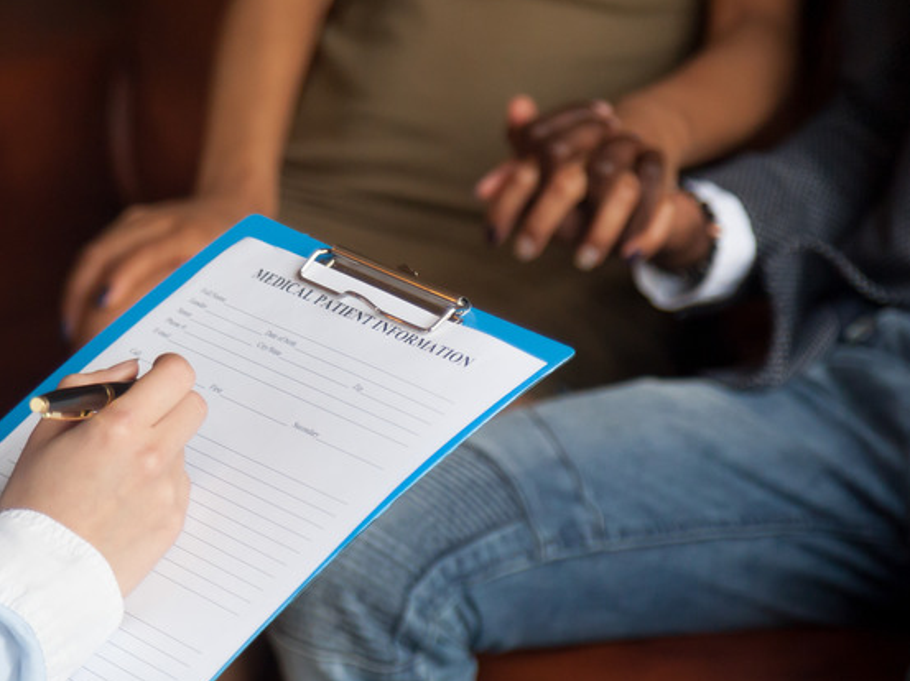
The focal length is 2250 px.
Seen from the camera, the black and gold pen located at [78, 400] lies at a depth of 132.4 cm.
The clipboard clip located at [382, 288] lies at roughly 143.2 cm from the camera.
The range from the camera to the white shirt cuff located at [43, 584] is 126.0 cm.
